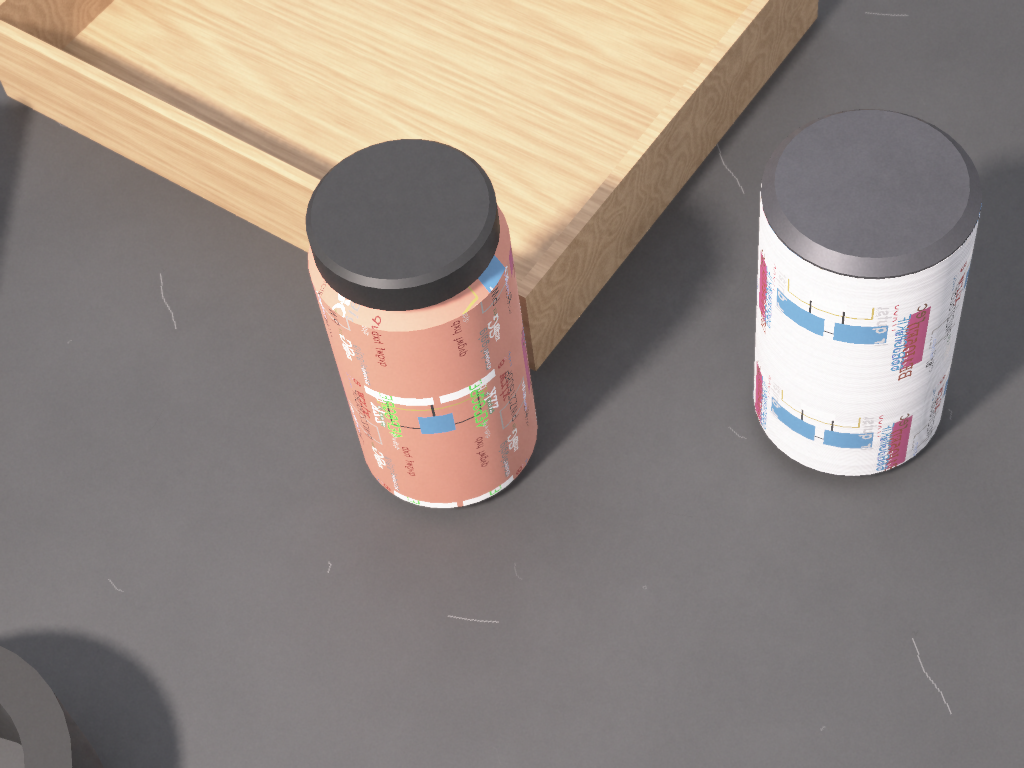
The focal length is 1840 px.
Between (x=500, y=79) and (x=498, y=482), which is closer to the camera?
(x=498, y=482)

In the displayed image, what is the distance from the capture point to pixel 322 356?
68.6 centimetres

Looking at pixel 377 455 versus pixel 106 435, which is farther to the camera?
pixel 106 435

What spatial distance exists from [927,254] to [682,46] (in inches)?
9.57

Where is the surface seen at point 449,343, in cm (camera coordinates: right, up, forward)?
(-1.9, 1.2, 55.9)

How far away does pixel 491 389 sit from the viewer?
59.1 cm

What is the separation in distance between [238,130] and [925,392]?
307 mm

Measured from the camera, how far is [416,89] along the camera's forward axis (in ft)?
2.471

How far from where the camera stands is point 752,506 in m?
0.634

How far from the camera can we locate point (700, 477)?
64.2 cm

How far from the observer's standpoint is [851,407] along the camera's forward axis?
1.957ft

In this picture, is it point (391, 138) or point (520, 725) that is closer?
point (520, 725)

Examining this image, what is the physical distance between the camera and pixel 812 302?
559mm

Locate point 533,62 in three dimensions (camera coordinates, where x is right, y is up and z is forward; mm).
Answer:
(9, 132, 756)

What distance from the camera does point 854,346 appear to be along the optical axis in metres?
0.568

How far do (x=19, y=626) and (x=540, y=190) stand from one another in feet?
0.838

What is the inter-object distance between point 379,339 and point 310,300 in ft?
0.496

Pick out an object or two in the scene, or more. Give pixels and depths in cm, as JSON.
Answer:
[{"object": "jar", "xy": [424, 320], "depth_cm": 55.0}]
